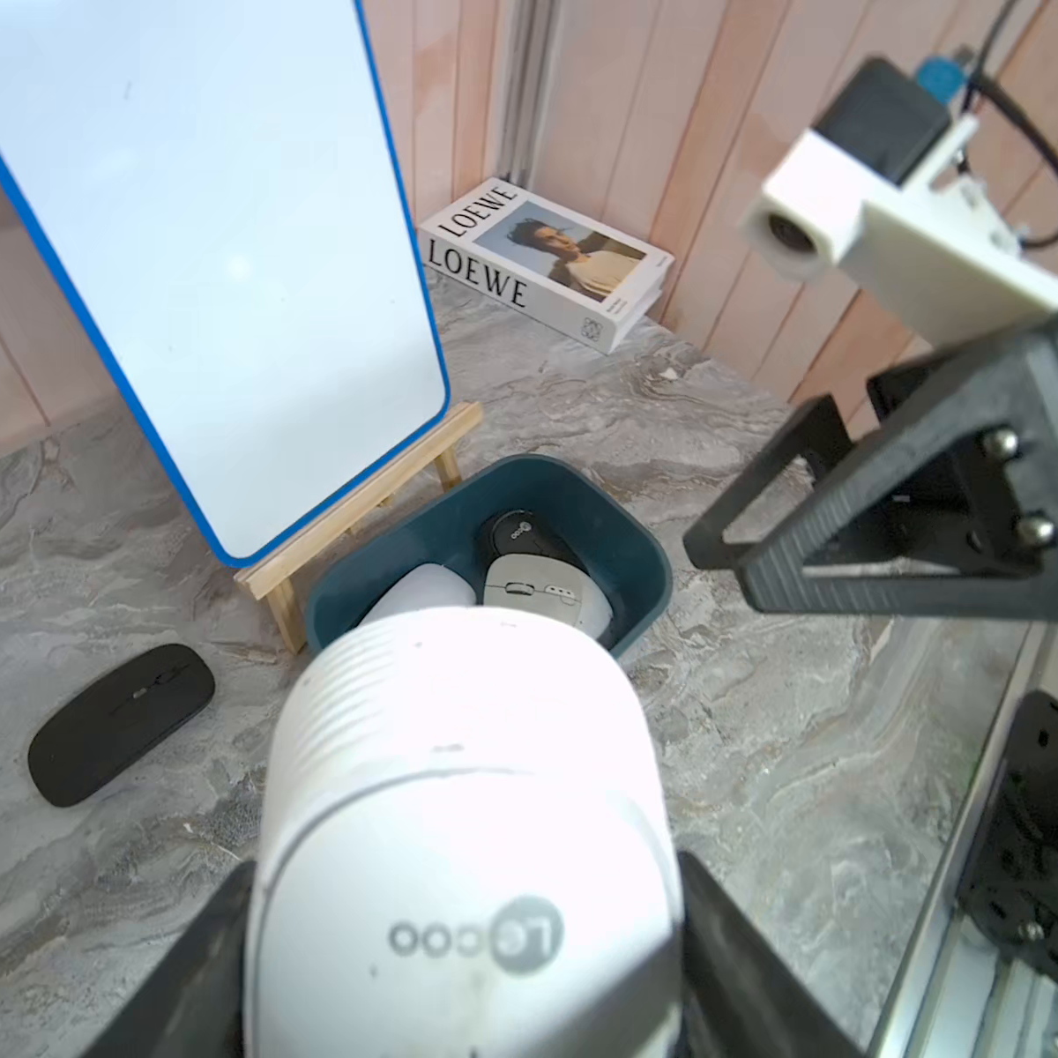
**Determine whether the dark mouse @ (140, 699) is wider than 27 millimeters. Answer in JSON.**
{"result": true}

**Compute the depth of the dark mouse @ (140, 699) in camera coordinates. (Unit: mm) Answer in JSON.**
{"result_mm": 375}

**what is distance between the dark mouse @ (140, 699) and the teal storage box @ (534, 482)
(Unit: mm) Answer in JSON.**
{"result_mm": 313}

